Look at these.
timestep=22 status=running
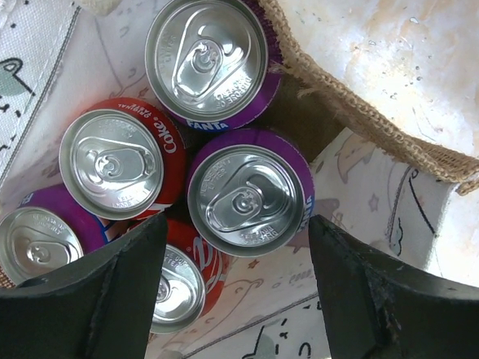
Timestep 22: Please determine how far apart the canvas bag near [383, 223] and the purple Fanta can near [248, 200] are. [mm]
57 millimeters

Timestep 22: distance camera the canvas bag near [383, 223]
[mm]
131 millimeters

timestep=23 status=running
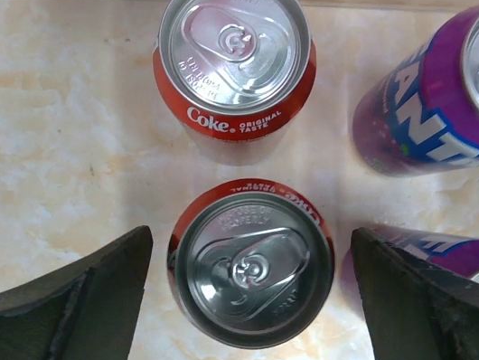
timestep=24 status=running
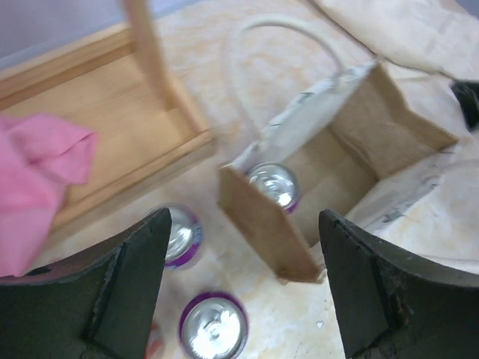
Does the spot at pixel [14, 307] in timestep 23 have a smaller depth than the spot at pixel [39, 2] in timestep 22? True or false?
true

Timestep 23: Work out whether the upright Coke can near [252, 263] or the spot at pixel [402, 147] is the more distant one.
the spot at pixel [402, 147]

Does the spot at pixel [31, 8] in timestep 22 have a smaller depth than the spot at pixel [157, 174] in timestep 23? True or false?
true

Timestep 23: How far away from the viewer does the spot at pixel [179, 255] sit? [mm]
124 millimeters

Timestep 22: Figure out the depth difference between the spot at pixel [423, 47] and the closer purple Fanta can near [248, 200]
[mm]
78 millimeters

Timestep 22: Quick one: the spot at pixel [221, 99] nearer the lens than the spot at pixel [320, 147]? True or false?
true

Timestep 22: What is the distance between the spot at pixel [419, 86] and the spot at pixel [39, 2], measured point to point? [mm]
231 millimeters

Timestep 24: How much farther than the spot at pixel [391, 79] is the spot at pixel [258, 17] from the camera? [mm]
218 millimeters

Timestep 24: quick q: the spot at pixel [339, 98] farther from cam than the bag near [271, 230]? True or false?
true

